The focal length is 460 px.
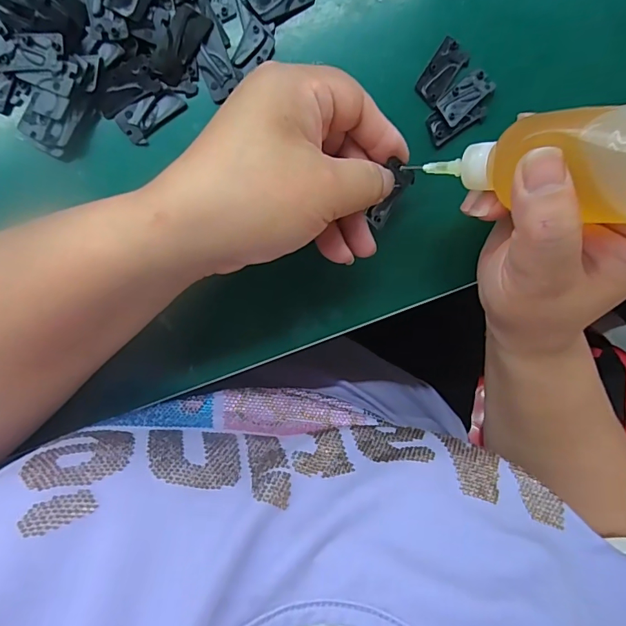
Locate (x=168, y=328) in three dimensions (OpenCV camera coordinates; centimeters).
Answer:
(-8.2, 0.9, 26.4)

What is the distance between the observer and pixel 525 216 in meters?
0.180

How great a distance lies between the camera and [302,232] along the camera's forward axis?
194 mm

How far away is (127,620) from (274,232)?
14.2 cm

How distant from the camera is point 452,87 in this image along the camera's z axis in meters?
0.257

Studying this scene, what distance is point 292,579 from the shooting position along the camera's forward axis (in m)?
0.167

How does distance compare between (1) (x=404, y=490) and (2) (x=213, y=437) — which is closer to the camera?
(1) (x=404, y=490)

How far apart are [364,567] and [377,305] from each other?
0.145m

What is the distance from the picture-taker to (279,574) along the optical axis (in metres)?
0.166

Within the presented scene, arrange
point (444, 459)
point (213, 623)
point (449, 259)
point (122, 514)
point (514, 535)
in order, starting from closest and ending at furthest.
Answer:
point (213, 623), point (122, 514), point (514, 535), point (444, 459), point (449, 259)

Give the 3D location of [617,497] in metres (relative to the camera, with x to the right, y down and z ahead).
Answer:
(0.184, 0.111, 0.280)

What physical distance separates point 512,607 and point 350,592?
5.9 cm

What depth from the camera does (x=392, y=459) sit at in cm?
21.2

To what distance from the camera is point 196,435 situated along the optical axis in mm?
227

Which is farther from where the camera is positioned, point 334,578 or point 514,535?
point 514,535

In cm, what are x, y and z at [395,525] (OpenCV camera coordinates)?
(3.4, 8.6, 18.9)

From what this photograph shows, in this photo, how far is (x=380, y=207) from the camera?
24.8 centimetres

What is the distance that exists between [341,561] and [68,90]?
24.8 cm

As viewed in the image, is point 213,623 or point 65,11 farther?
point 65,11

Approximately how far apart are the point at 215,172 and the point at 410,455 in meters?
0.151

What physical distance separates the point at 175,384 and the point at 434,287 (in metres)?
0.162

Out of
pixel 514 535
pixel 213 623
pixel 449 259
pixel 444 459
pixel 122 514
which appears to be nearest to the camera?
pixel 213 623

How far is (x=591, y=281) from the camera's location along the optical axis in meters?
0.196
